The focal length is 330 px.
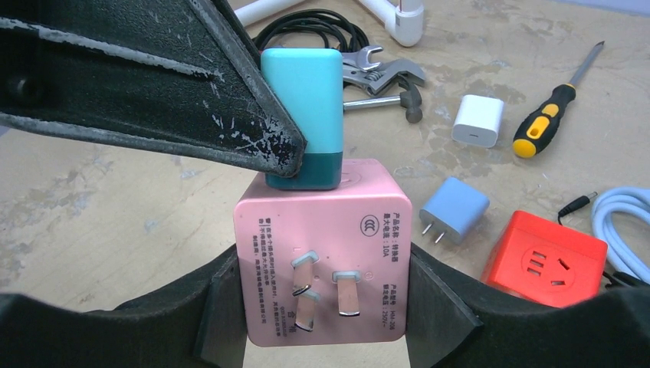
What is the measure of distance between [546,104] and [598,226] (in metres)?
0.130

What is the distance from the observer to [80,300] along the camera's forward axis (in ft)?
1.055

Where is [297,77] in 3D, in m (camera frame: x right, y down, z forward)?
(-0.010, -0.033, 0.099)

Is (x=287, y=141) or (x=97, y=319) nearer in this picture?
(x=97, y=319)

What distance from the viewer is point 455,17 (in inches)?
17.54

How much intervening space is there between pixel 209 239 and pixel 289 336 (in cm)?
23.7

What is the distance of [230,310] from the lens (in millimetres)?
104

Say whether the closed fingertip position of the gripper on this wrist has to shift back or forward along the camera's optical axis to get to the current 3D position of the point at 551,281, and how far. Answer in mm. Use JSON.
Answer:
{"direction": "forward", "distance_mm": 58}

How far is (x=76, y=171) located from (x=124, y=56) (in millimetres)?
427

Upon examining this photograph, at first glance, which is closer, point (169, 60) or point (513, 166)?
point (169, 60)

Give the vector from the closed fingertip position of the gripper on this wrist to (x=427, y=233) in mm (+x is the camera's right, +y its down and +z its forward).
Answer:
(88, 14, 149)

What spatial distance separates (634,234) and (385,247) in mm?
273

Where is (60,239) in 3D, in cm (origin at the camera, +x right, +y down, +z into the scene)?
(-30.1, 5.6, 36.5)

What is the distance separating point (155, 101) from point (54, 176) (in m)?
0.448

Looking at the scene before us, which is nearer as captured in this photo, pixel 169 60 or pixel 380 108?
pixel 169 60

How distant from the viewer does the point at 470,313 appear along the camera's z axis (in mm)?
70

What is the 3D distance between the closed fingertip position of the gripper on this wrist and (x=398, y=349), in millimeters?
153

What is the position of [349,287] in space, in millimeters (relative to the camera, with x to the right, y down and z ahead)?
(6, 33, 112)

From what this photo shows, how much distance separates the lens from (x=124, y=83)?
0.088m

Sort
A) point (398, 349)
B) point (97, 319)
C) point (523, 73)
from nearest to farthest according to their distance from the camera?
point (97, 319) → point (398, 349) → point (523, 73)

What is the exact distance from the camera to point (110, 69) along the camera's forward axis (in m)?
0.086

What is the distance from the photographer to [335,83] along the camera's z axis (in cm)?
10.1

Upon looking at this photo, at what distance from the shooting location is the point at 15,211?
39.7 centimetres

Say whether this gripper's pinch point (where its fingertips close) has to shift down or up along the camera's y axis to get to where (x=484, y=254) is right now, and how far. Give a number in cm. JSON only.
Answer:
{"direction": "down", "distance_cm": 2.9}

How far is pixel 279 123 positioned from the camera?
0.095m

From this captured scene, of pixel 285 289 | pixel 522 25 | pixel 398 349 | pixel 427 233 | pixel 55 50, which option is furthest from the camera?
pixel 522 25

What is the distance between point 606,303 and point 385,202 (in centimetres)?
7.5
